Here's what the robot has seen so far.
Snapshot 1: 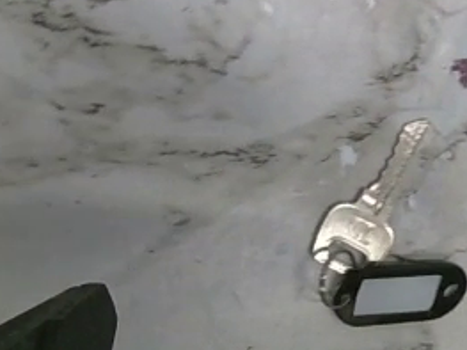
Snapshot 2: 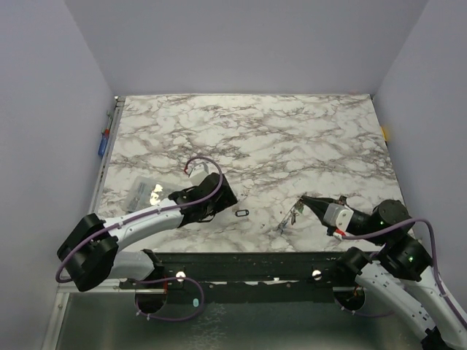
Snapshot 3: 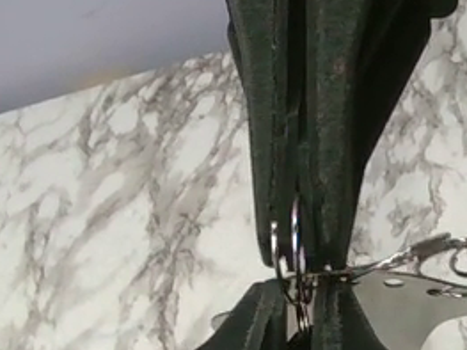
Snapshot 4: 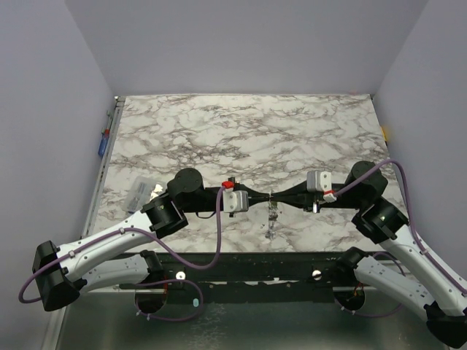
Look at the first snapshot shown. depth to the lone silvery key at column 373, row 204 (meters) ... 0.208
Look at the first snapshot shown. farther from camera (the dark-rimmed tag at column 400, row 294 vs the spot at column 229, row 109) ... dark-rimmed tag at column 400, row 294
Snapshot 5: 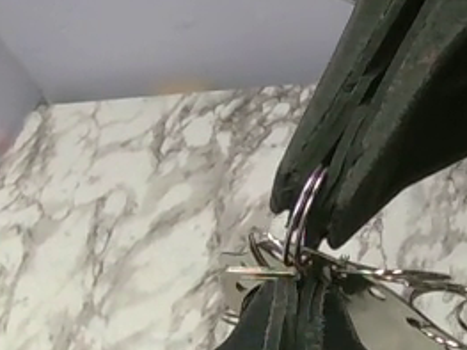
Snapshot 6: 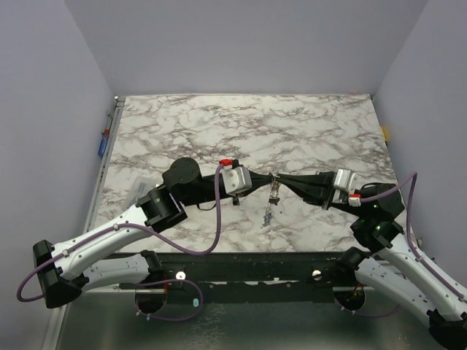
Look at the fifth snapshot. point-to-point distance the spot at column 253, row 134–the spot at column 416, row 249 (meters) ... 0.258
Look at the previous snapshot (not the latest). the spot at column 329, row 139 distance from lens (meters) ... 0.137
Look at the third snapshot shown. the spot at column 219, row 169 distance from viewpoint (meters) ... 0.657
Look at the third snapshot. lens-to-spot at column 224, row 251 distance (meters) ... 0.586
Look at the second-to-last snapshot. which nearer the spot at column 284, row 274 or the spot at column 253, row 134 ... spot at column 284, row 274
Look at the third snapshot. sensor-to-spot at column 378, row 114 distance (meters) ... 0.162
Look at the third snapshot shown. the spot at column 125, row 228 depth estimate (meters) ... 0.666
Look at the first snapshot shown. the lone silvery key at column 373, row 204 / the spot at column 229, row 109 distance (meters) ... 0.055
